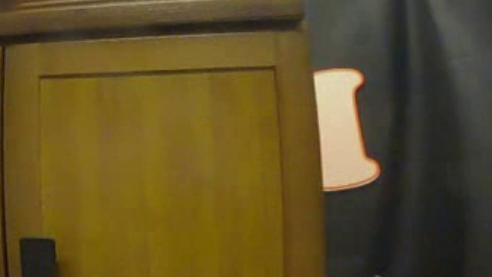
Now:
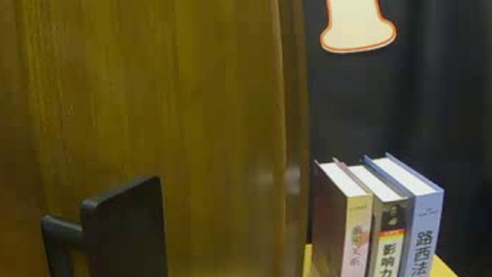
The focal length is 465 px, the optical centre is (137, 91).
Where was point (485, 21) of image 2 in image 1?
[463, 150]
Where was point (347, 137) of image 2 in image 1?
[337, 267]
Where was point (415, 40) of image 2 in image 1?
[397, 175]
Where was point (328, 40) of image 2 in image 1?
[323, 177]
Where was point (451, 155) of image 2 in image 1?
out of view
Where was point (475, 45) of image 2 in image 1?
[453, 174]
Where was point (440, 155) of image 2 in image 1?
out of view
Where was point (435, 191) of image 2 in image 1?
out of view
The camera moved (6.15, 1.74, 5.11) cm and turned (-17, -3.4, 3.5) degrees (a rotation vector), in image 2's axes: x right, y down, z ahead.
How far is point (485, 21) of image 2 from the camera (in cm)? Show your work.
In image 1: (463, 150)
Lens distortion: too large to triangulate
Depth ≈ 69.2 cm
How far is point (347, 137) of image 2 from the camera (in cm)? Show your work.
In image 1: (337, 267)
Lens distortion: too large to triangulate
Depth ≈ 97.8 cm
